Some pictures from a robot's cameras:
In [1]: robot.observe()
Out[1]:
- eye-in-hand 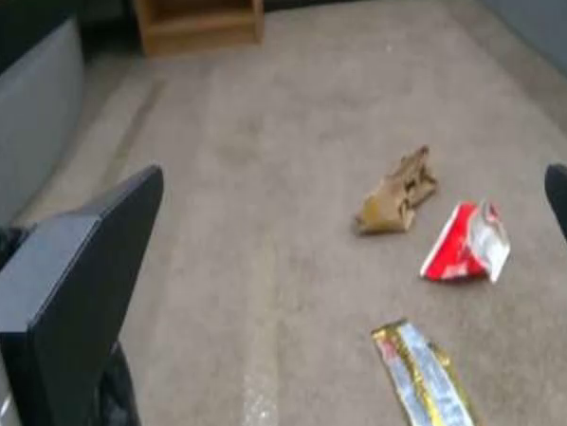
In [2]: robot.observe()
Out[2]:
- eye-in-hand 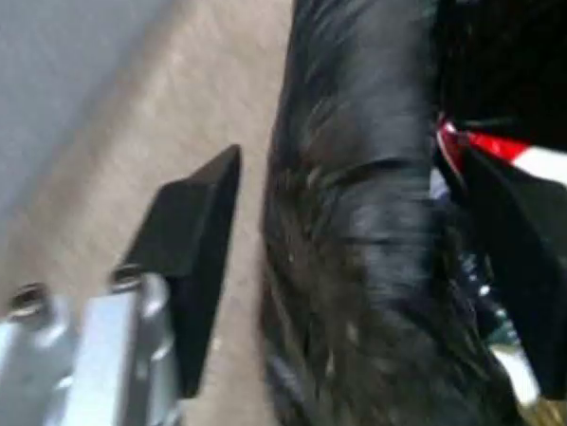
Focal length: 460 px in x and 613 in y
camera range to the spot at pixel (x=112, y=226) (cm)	38.9
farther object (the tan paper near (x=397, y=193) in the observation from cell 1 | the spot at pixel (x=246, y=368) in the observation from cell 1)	tan paper near (x=397, y=193) in the observation from cell 1
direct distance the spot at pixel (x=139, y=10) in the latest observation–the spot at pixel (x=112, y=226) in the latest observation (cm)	14.9
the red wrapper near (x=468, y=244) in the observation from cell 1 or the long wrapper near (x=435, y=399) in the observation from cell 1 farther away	red wrapper
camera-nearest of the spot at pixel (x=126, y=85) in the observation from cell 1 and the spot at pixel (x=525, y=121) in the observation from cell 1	spot at pixel (x=525, y=121) in the observation from cell 1
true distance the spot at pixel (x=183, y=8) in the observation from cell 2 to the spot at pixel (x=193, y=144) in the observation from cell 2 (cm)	10.7
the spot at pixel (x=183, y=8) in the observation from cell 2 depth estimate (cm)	43.7
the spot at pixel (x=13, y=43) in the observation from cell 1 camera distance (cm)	97.0
